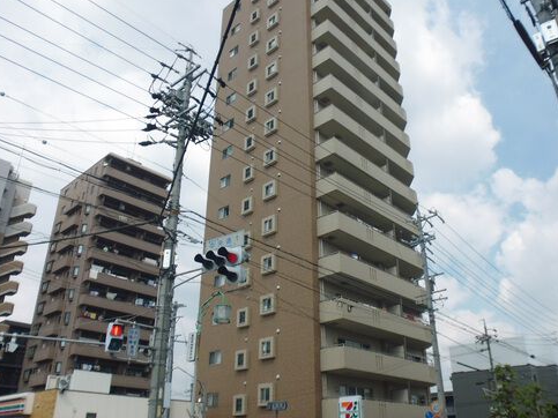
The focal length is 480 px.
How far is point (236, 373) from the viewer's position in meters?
34.1

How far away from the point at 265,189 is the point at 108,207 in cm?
3746

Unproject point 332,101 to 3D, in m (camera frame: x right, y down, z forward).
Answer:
(4.25, -8.59, 38.34)

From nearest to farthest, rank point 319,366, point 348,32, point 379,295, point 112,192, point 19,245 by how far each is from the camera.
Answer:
1. point 19,245
2. point 319,366
3. point 379,295
4. point 348,32
5. point 112,192

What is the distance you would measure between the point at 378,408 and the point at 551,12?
85.6 ft

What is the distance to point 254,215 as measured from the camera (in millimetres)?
37844

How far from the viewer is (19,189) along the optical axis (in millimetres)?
71392

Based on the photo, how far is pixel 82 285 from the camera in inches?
2359

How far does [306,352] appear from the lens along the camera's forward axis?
3016cm

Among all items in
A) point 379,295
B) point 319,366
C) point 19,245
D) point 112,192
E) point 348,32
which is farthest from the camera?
point 112,192

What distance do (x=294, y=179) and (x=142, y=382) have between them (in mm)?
37416

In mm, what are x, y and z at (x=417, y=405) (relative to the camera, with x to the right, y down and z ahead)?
(9774, 13877, 33395)

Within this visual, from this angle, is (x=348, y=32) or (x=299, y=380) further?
(x=348, y=32)

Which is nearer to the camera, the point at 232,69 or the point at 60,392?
the point at 60,392

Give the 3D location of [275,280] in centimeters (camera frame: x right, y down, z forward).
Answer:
(-23, 502, 3399)

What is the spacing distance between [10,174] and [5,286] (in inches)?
622

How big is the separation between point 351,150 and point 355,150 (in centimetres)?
274

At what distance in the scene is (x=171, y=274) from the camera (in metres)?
15.4

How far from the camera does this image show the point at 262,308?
33.9m

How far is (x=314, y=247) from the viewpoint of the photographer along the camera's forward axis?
32958mm

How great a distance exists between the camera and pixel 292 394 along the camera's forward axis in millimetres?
29902

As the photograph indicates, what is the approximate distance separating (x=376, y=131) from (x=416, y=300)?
15.0 m

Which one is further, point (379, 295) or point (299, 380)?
point (379, 295)
